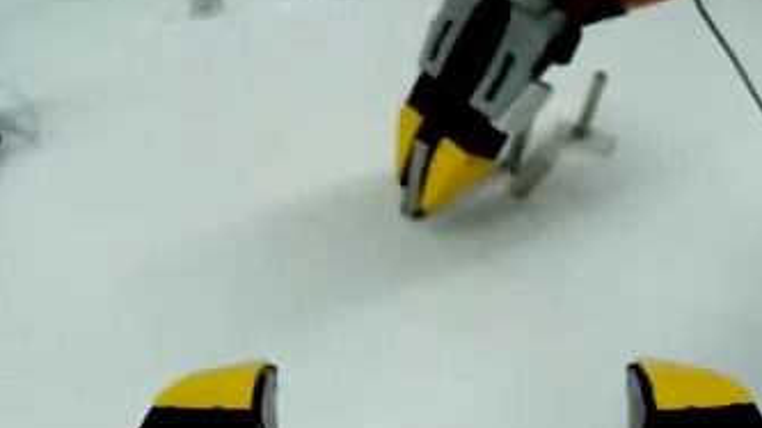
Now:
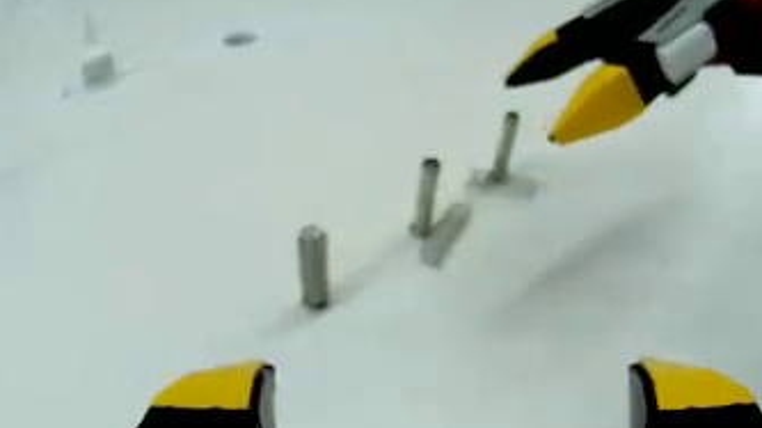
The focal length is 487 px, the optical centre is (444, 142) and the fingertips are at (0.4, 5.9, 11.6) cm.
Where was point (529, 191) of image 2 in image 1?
[609, 148]
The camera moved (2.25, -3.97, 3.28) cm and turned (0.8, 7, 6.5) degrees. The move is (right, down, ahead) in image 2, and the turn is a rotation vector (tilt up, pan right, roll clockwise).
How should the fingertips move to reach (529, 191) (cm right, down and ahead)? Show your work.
Same point in image 1: (609, 148)
Lens distortion: small
Without the rotation = (609, 148) rotated by (-0.8, -7, -6.5) degrees = (545, 140)
Shift in y = 140 − 191 = -51 px
Pixels from centre = 140 − 142 = -2 px
Depth = (focal length × move down − pixels from centre × move ahead) / shift = (487 × (-3.97) − (-2) × 3.28) / (-51) = (-1933.39 − (-6.56)) / (-51) = -1926.83 / (-51) = 37.8 cm
Right of the camera = (x − centre x) × depth / focal length = (529 − 444) × 37.8 / 487 = 6.6 cm
Down from the camera = (y − centre y) × depth / focal length = (191 − 142) × 37.8 / 487 = 3.8 cm
From the fingertips = (right, down, depth) − fingertips = (6.6, 3.8, 37.8) − (0.4, 5.9, 11.6) = (6.2, -2.1, 26.2) cm
Would closing now pinch that exact spot? no
